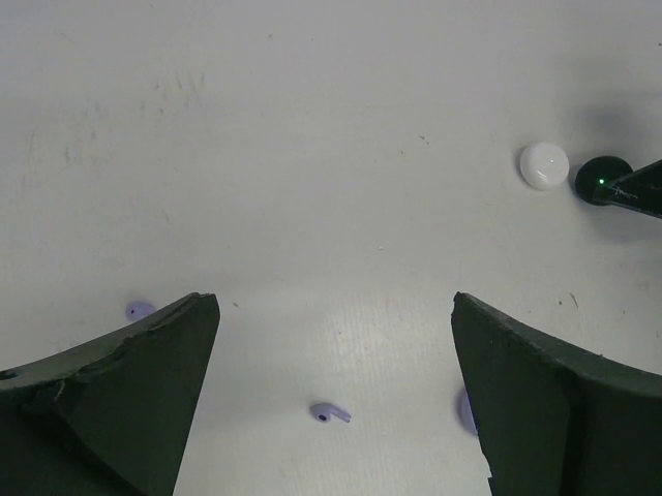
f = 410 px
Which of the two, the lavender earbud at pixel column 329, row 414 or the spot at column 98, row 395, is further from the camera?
The lavender earbud at pixel column 329, row 414
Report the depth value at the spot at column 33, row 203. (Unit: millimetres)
317 mm
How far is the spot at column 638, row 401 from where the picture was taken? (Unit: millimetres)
56 mm
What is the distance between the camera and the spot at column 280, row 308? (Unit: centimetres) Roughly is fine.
34 cm
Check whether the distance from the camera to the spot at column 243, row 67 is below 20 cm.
No
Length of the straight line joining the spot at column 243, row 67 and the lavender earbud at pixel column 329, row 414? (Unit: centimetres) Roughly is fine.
32 cm
